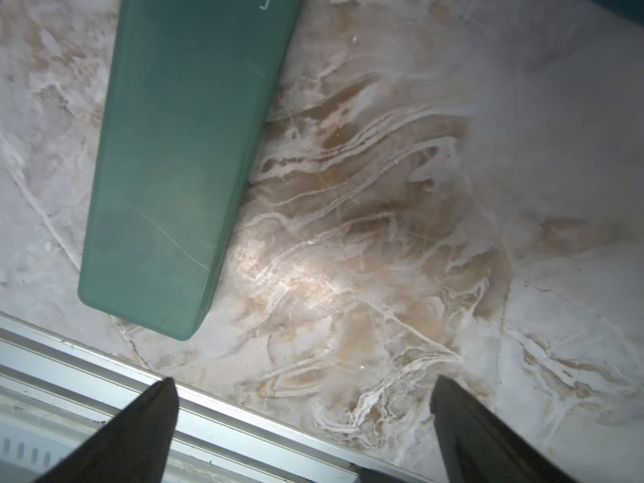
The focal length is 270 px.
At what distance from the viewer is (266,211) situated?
161 mm

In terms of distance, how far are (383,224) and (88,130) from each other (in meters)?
0.179

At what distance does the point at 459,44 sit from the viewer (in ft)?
0.468

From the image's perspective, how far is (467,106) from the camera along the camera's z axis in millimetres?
150

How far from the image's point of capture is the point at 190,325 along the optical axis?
15.1 cm

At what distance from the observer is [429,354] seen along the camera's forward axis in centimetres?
19.0

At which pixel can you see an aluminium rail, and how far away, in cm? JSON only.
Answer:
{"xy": [51, 375], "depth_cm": 18.8}

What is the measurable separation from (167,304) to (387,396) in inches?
6.30

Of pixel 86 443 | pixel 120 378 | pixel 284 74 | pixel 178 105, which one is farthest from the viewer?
pixel 120 378

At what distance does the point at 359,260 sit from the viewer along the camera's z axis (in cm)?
17.1

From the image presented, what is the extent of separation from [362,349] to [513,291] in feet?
0.333

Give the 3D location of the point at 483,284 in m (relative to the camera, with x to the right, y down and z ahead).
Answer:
(0.101, 0.025, 0.178)

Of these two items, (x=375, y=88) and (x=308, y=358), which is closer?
(x=375, y=88)

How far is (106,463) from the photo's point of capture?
0.204ft

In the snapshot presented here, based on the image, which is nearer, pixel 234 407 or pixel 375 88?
pixel 375 88

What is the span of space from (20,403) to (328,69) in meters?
0.309

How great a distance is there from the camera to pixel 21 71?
0.138 meters

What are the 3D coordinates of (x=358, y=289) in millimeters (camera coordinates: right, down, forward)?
(22, 29, 176)
